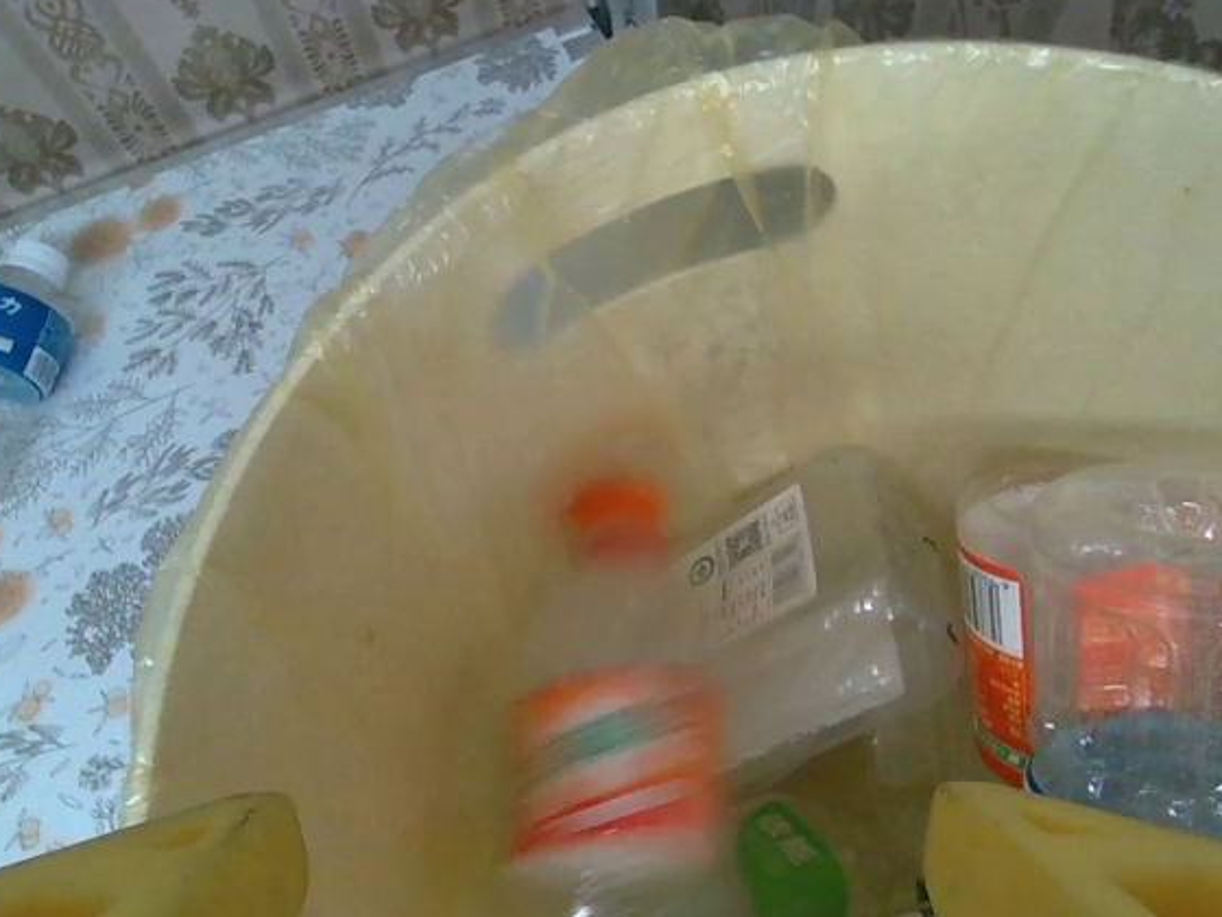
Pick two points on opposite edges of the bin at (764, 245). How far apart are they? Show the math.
Real size ≈ 22.6 cm
Opposite edges: (126, 813), (1201, 73)
Size in the image = √((1201 - 126)² + (813 - 73)²) = 1305 px
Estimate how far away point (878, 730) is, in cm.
27.7
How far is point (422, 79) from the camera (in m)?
0.594
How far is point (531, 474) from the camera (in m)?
0.237
